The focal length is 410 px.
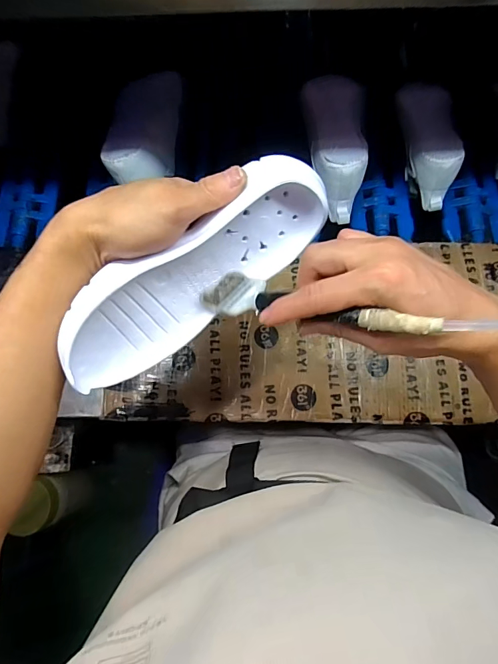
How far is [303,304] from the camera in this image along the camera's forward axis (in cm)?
27.0

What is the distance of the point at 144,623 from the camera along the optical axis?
0.215m

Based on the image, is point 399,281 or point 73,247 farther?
point 73,247

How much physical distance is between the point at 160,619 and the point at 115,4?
1.018 m

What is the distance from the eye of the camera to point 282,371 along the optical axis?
1.753 ft

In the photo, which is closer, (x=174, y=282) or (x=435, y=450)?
(x=174, y=282)

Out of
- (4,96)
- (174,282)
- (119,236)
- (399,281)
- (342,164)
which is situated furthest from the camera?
(4,96)

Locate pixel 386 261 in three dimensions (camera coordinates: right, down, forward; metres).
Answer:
(0.085, -0.044, 0.249)

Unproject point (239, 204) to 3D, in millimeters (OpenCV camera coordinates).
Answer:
(-7, -94, 298)

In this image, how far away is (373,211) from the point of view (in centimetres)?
62.6

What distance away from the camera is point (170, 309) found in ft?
1.101

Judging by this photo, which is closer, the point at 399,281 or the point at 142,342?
the point at 399,281

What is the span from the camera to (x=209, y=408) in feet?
1.732

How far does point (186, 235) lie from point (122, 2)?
0.789 m

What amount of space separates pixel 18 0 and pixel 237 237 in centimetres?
84.3

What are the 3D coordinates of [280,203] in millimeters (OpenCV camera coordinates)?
(25, -103, 324)

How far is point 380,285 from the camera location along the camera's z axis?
24.7cm

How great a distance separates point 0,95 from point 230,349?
0.552 m

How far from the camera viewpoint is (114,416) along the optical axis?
0.532m

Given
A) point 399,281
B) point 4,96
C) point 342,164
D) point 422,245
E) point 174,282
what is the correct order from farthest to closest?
point 4,96
point 422,245
point 342,164
point 174,282
point 399,281

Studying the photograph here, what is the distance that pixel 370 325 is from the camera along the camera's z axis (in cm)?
25.6

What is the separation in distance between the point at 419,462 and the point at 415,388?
0.351 feet

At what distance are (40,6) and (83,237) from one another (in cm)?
83.8
